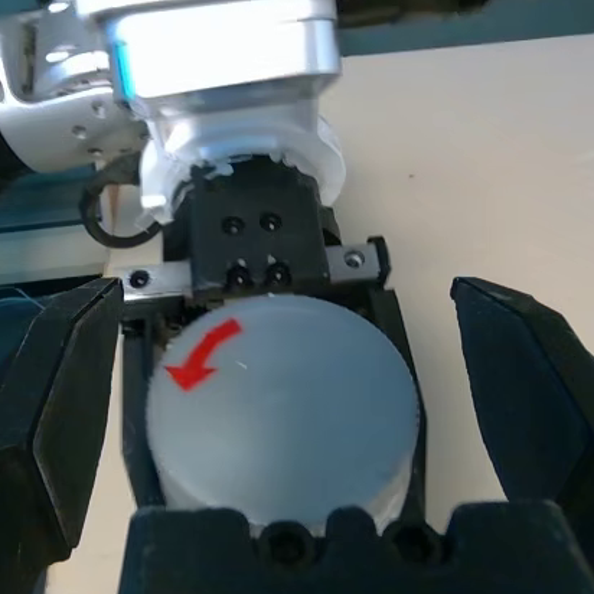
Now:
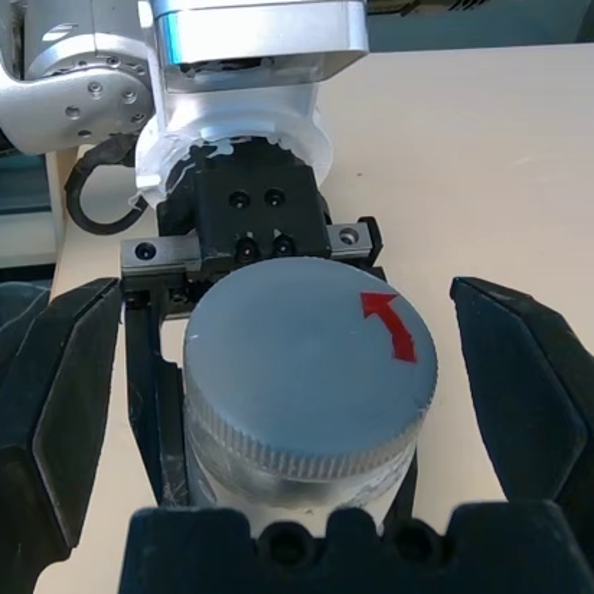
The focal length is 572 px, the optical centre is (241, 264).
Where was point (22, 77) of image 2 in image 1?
[30, 98]
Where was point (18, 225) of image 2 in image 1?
[71, 236]
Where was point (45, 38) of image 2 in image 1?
[48, 59]
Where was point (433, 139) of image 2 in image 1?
[478, 137]
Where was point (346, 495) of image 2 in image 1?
hidden
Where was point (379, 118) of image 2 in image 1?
[421, 119]
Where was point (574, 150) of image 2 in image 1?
out of view
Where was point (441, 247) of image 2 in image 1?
[486, 251]
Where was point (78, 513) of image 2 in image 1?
on the gripper
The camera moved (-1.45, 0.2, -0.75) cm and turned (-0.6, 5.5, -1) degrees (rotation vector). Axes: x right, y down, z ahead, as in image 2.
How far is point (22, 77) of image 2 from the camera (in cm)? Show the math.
Same point in image 1: (30, 98)
Lens distortion: small
Without the rotation = (30, 98) rotated by (0.6, -5.5, 1) degrees = (-33, 80)
Disparity in x = -33 - 22 = -55 px
Pixels from centre = -33 - 241 = -274 px
Depth = (focal length · move right - pixels from centre · move ahead) / disparity = (572 · (-1.45) - (-274) · (-0.75)) / (-55) = (-829.4 - 205.5) / (-55) = -1034.9 / (-55) = 18.8 cm
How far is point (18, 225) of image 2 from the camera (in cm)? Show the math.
Same point in image 1: (71, 236)
Lens distortion: small
Without the rotation = (71, 236) rotated by (0.6, -5.5, 1) degrees = (10, 225)
Disparity in x = 10 - 18 = -8 px, too small to triangulate
Estimated depth ≈ 135.0 cm
